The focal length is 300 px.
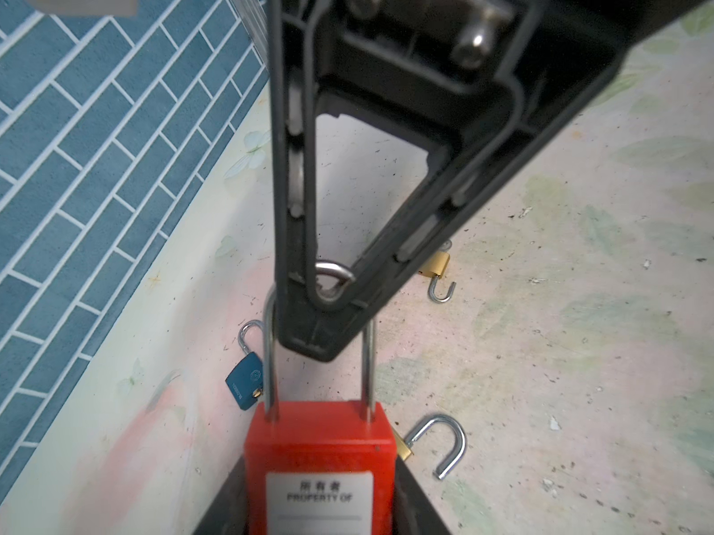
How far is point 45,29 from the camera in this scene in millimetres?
346

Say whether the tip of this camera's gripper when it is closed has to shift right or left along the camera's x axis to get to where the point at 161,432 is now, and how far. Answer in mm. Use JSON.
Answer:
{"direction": "left", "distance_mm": 190}

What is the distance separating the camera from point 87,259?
1.297 feet

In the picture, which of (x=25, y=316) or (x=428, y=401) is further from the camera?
(x=25, y=316)

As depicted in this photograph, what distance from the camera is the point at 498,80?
59 mm

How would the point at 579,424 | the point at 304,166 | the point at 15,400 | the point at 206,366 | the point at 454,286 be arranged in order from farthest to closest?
the point at 15,400, the point at 206,366, the point at 454,286, the point at 579,424, the point at 304,166

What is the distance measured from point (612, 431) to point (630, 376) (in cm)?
3.2

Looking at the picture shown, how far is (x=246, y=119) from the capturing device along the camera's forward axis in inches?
22.51

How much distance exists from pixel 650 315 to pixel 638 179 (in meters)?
0.101

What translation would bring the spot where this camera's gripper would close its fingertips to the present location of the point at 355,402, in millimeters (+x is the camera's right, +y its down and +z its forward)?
(13, -20, 1)

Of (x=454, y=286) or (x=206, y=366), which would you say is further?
(x=206, y=366)

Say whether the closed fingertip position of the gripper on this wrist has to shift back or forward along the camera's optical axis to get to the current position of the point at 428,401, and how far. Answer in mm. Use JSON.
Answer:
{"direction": "forward", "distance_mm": 125}

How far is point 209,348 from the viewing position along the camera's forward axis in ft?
1.019

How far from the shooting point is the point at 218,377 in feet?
0.939

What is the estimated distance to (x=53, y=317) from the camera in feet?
1.192

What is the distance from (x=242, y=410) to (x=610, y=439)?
0.848 feet

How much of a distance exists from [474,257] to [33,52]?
548 millimetres

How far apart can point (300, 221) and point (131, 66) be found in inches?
22.00

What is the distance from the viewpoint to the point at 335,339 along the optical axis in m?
0.074

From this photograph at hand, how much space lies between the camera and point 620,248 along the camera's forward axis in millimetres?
229

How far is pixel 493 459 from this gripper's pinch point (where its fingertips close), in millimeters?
145

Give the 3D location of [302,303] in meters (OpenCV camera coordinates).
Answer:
(-0.014, 0.009, 0.071)

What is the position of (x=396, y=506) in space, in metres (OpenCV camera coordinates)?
(0.010, 0.058, 0.075)

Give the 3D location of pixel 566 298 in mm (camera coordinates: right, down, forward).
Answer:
(138, 21, 222)

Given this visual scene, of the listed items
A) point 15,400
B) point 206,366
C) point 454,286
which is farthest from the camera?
point 15,400

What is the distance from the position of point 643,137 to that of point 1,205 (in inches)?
25.38

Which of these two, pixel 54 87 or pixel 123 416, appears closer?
pixel 123 416
